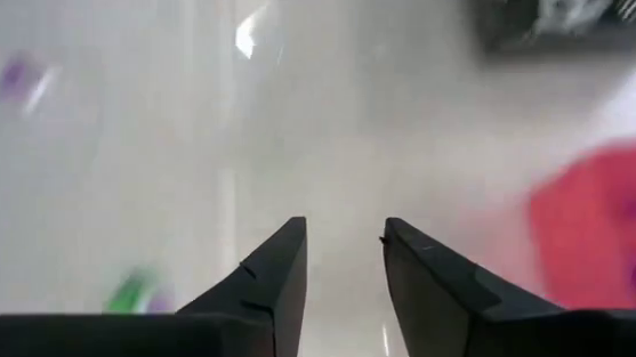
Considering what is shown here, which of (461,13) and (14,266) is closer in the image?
(14,266)

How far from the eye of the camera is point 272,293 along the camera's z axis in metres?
0.063

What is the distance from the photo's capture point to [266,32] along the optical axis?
0.263 m

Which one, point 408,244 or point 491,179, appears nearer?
point 408,244

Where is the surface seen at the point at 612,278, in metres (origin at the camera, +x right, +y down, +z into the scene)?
(0.177, 0.060, 0.220)

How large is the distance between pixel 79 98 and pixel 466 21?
0.907 feet

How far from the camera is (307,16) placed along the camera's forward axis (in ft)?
0.872

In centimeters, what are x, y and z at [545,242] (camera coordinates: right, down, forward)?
(13.0, 3.6, 20.9)

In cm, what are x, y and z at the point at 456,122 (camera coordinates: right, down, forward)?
(9.2, -3.7, 24.6)

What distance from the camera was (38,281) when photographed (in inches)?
8.73

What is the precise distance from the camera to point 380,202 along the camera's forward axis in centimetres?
23.3

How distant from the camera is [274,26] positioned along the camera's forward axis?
0.865 ft

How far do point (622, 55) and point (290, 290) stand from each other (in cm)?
30.8

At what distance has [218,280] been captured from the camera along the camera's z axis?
222 millimetres

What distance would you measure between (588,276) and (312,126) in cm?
17.9

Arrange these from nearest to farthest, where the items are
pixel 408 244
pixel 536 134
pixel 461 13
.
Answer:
pixel 408 244 → pixel 536 134 → pixel 461 13

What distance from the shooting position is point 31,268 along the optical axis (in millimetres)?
224

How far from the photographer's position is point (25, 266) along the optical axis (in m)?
0.224

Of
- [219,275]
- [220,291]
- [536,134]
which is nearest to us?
[220,291]

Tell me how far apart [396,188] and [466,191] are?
45 mm

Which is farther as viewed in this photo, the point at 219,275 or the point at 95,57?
the point at 95,57

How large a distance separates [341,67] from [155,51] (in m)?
0.131

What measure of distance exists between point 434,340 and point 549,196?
16.2cm
